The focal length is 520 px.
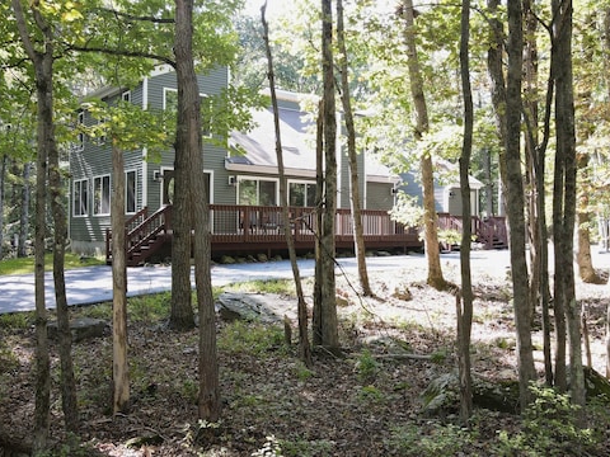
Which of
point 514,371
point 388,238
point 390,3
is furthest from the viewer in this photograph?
point 388,238

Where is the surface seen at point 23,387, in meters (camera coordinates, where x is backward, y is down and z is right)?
(-5.38, 1.64, -2.89)

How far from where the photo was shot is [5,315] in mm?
8122

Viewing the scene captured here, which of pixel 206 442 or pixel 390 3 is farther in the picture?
pixel 390 3

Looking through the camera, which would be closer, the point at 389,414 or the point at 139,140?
the point at 389,414

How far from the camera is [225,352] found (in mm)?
6622

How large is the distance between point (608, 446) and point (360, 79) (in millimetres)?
7328

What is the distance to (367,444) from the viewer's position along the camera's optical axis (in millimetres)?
4259

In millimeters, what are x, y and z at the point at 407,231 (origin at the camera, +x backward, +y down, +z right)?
(-20009, 123, 3985)

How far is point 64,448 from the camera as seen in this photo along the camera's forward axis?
151 inches

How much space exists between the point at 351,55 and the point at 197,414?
8029 millimetres

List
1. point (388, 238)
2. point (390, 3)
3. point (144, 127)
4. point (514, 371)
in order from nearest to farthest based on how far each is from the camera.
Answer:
point (514, 371)
point (144, 127)
point (390, 3)
point (388, 238)

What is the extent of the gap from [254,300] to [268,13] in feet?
19.6

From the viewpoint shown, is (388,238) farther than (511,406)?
Yes

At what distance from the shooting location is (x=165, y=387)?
528 cm

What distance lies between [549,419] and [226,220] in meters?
13.9

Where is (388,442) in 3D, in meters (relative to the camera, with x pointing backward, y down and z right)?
(-4.19, 1.74, 0.68)

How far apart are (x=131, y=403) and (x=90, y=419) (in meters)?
0.41

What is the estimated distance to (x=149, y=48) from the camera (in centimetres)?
803

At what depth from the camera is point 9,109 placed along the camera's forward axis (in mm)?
6993

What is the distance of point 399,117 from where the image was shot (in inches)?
428

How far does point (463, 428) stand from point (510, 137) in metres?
2.51

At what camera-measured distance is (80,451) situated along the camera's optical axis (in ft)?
12.8
